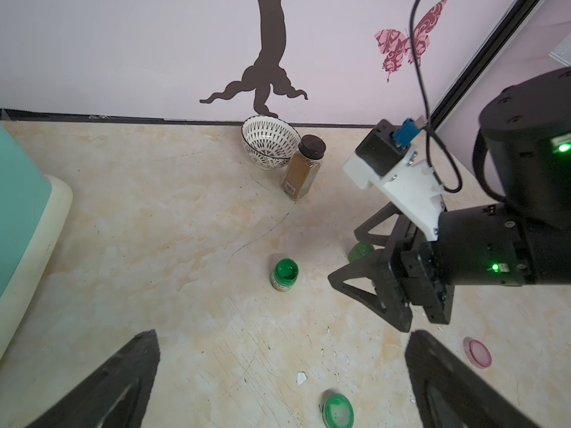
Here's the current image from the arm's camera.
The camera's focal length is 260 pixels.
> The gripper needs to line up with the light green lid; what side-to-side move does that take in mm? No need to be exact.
right: 64 millimetres
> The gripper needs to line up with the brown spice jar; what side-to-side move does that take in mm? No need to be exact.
right: 36 millimetres
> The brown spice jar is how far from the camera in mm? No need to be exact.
427 millimetres
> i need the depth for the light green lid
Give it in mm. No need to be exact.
285 millimetres
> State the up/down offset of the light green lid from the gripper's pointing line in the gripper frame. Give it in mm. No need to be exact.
down: 236 millimetres
